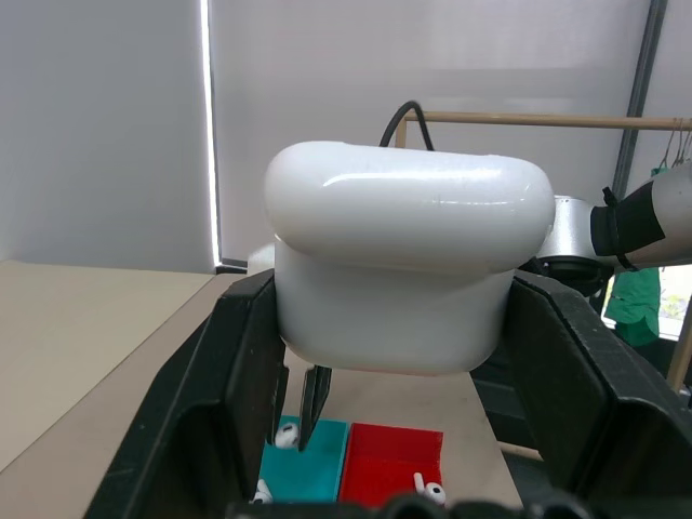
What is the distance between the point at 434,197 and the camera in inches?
2.86

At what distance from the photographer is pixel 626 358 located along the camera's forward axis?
2.45 inches

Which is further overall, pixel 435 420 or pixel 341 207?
pixel 435 420

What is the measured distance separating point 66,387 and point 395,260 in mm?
480

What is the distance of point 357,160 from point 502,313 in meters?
0.04

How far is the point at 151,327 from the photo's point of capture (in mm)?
575

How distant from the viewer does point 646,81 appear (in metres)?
1.08

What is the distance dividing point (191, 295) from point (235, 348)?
26.30 inches

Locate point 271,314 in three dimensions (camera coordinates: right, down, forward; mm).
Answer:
(-17, 11, 93)

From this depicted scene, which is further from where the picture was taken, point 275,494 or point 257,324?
point 275,494

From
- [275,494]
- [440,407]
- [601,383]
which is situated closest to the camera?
[601,383]

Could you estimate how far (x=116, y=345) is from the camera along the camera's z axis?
52.2cm

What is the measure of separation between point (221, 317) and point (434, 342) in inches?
1.68

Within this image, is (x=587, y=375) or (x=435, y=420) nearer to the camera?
(x=587, y=375)

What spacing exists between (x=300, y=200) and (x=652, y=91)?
1.35m

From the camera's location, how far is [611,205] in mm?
343

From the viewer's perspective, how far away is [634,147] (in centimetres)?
112.9

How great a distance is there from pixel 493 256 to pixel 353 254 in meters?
0.03

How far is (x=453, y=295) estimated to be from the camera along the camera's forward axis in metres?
0.08

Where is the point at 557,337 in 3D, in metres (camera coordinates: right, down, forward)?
(0.035, 0.013, 0.071)

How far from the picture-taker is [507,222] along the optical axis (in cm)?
7.3

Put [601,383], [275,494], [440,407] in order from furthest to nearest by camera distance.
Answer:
[440,407], [275,494], [601,383]

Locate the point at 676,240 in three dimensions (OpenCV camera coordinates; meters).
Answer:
(0.231, -0.015, 0.297)
